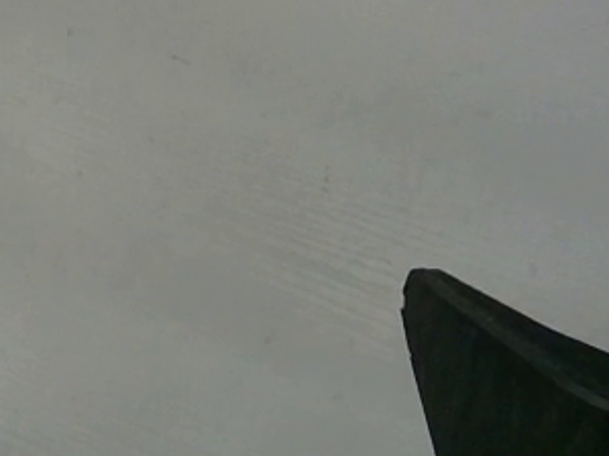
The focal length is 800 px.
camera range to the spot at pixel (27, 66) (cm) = 40.2
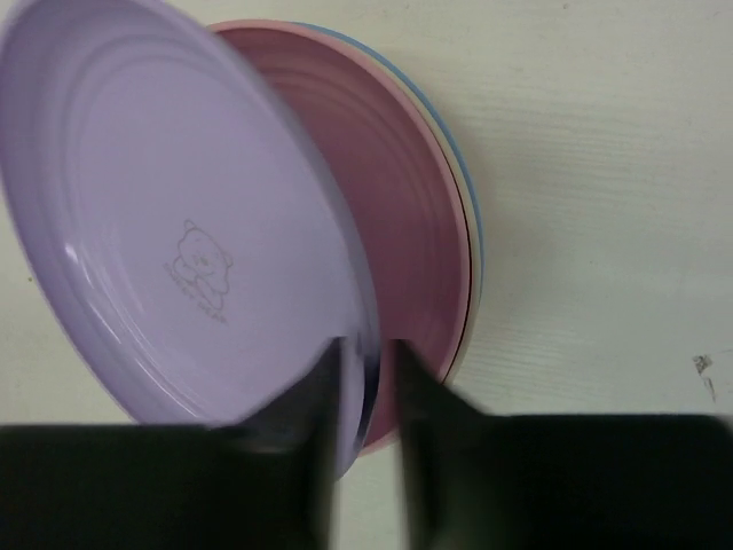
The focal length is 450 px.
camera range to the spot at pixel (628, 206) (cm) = 21.0
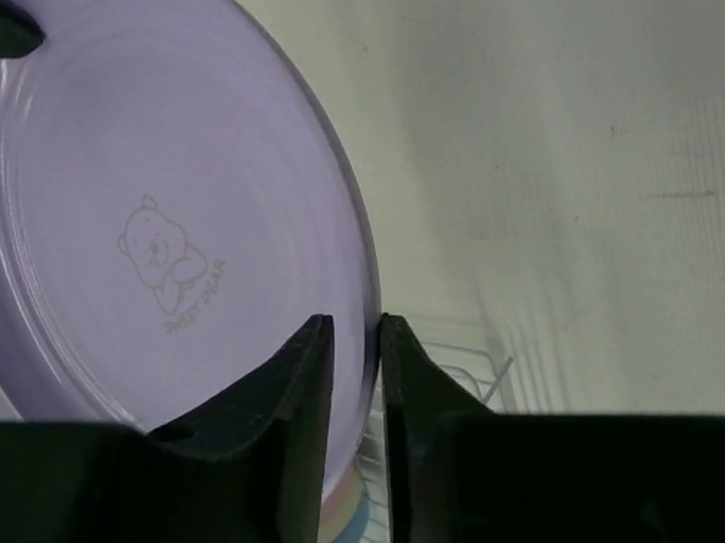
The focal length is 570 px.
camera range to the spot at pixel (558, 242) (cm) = 32.5
